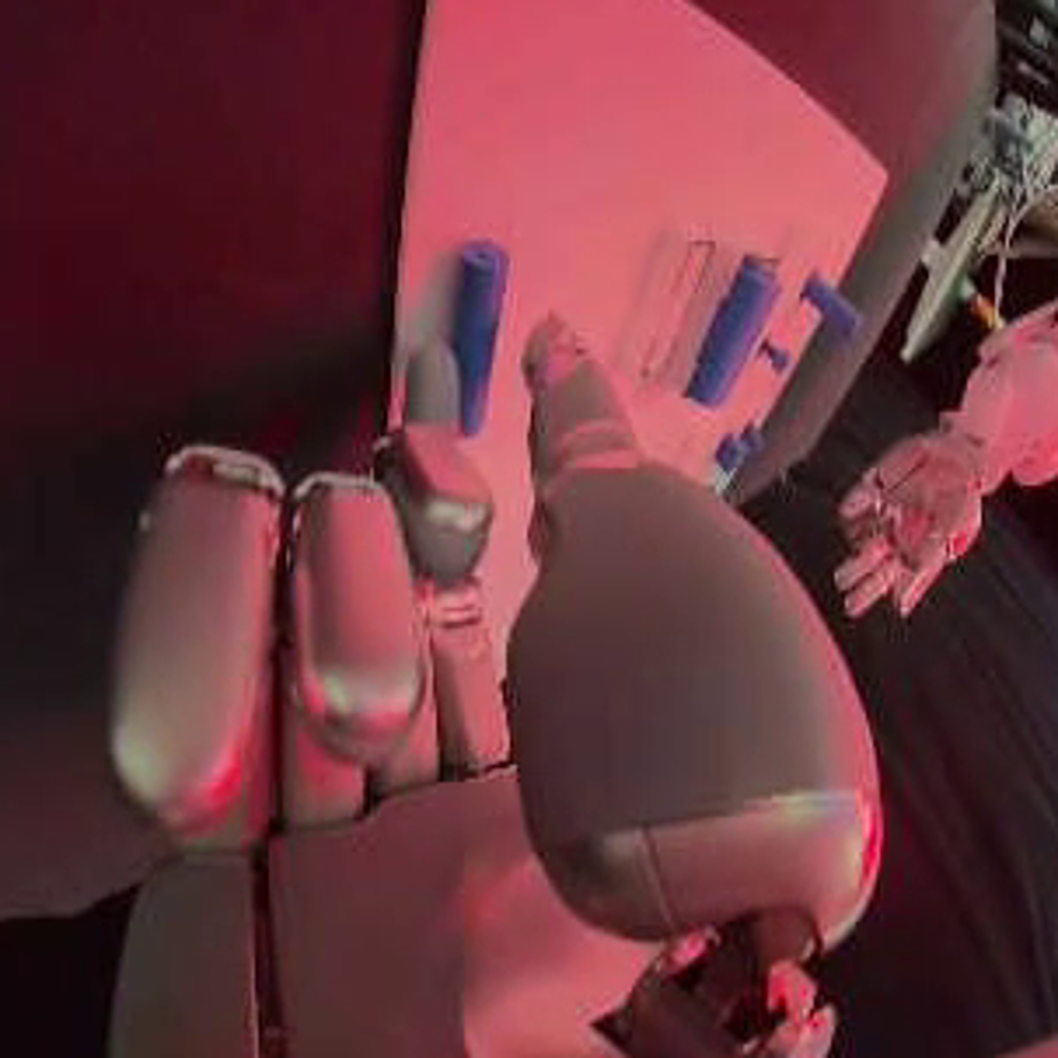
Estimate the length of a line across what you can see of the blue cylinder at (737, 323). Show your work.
Physical size ≈ 6.4 cm
Opposite edges: (698, 402), (767, 265)
Size in pixels = √((767 − 698)² + (402 − 265)²) = 153 px
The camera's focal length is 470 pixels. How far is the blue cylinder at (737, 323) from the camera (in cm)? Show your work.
Depth = focal length × physical size / size in pixels = 470 × 6.4 / 153 = 19.7 cm
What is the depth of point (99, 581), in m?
0.118
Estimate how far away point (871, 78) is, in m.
0.183
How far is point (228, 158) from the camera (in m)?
0.081
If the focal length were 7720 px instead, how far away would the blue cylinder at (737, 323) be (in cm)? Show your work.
Depth = focal length × physical size / size in pixels = 7720 × 6.4 / 153 = 322.9 cm
